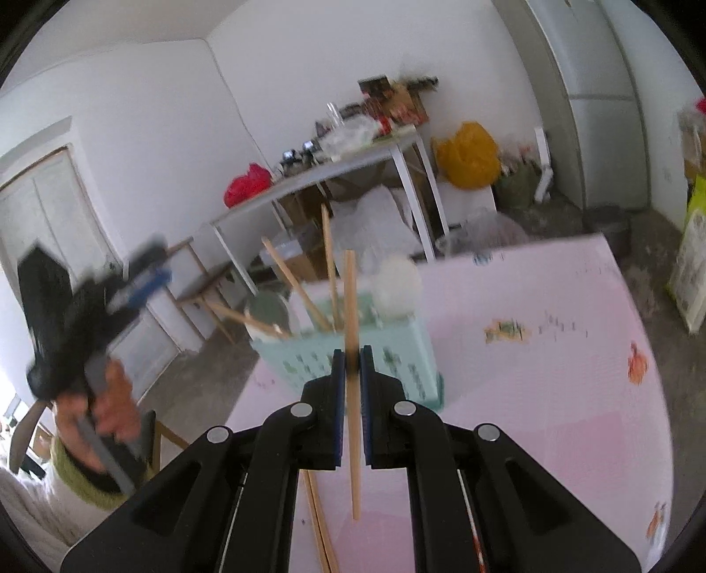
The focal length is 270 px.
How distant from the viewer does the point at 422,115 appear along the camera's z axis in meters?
1.538

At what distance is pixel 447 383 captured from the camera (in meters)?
0.305

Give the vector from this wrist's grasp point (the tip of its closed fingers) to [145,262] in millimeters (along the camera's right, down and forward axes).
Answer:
(-151, -57, 29)

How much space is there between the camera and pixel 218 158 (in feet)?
6.449

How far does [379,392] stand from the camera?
0.090 m

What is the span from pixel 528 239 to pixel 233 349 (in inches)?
69.42

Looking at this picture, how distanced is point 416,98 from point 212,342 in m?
2.244

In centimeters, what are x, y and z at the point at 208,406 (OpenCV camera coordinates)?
(-72.6, 59.3, 116.7)

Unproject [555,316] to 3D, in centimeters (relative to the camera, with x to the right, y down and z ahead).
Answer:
(28.8, 3.5, 29.8)

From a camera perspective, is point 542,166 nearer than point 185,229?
Yes

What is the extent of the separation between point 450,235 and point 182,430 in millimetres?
1699

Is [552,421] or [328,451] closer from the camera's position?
[328,451]

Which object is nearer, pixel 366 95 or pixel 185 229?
pixel 366 95

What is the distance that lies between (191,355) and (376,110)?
1.966 meters

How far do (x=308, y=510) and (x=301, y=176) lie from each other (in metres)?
1.034

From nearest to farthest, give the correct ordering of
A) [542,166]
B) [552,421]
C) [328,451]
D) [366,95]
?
[328,451] < [552,421] < [366,95] < [542,166]

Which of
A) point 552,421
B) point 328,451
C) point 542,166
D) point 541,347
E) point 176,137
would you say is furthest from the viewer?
point 176,137

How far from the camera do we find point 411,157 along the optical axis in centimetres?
162.9

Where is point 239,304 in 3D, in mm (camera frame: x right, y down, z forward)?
(-883, 108, 2053)

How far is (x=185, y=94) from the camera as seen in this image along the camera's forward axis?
159.0 centimetres

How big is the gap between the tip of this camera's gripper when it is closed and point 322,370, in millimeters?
163

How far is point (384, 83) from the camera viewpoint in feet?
4.547

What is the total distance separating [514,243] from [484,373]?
1087 millimetres

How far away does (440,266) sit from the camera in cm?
52.2

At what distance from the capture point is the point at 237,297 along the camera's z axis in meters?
2.055

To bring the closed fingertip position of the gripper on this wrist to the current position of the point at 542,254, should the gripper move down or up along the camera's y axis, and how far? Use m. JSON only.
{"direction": "up", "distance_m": 0.106}

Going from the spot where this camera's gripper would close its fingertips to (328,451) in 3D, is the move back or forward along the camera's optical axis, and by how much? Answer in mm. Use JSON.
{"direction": "back", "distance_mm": 63}
